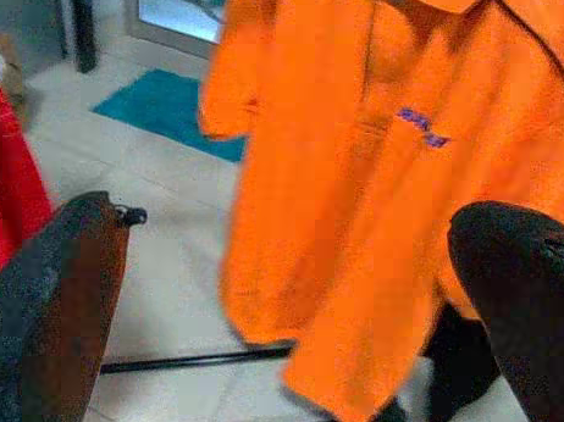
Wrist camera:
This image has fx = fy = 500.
The scene depth at the spot at pixel (382, 289) is 0.546 m.
Going straight from the spot at pixel (95, 275) to the spot at pixel (321, 145) covers 0.474 m.
As far as I can tell, the spot at pixel (427, 73) is 0.432 m from the camera.
In camera coordinates, the spot at pixel (95, 275) has a depth of 0.085 m.
The camera's distance to the spot at pixel (361, 132) comes out to 0.514 m.
In this image, the depth of the spot at pixel (304, 218) is roughly 0.615 m.
The spot at pixel (321, 145) is at a depth of 0.545 m.
